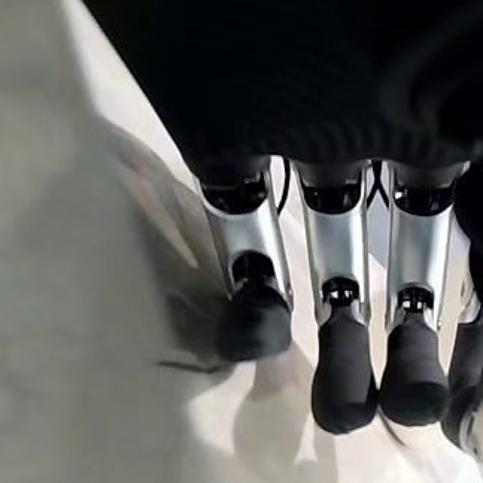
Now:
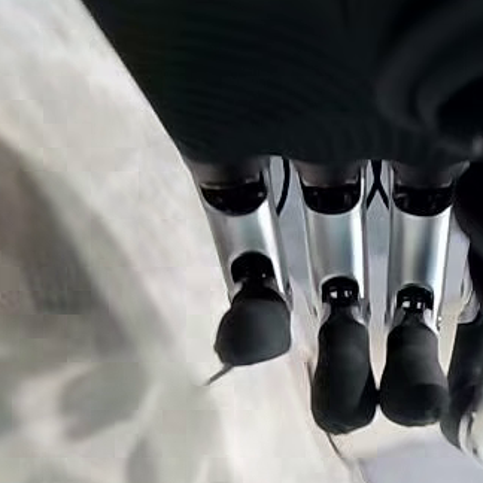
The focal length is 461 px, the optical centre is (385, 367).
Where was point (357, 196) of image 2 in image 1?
on the gripper
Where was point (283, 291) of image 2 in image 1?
on the gripper
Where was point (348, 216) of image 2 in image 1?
on the gripper
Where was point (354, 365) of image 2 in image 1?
on the gripper
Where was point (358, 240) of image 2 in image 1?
on the gripper
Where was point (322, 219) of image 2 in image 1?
on the gripper
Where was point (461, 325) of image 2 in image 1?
on the gripper
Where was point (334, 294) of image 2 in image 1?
on the gripper
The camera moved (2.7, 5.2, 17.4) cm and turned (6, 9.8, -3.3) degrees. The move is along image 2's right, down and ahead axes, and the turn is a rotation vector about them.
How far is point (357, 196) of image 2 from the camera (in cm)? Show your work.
In image 1: it moves with the camera, so can't triangulate
Depth by eye ≈ 13.1 cm
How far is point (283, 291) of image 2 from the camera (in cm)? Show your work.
In image 1: it moves with the camera, so can't triangulate
Depth by eye ≈ 14.3 cm
